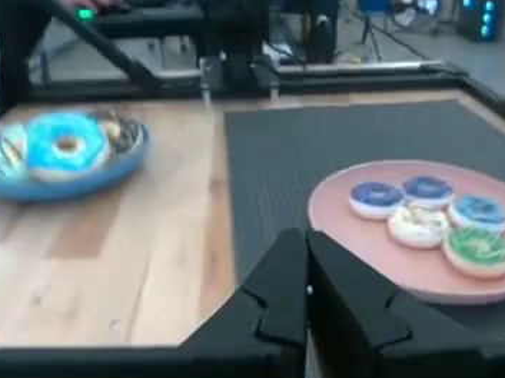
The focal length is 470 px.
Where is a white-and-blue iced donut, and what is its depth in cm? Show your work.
Position in the image: (376, 198)
Endpoints: (349, 201), (401, 201)
Size in pixels = 401 - 349 = 52 px
True size ≈ 4.6 cm
Depth = focal length * true size / size in pixels = 470 * 4.6 / 52 = 41.6 cm
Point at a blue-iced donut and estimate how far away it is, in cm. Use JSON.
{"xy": [67, 149], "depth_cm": 46.0}
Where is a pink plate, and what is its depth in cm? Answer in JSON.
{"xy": [418, 269], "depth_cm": 35.4}
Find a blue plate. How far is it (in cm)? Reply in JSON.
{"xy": [23, 192], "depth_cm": 44.2}
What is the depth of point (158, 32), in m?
1.118
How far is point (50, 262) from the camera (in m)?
0.385
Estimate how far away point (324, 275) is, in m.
0.082
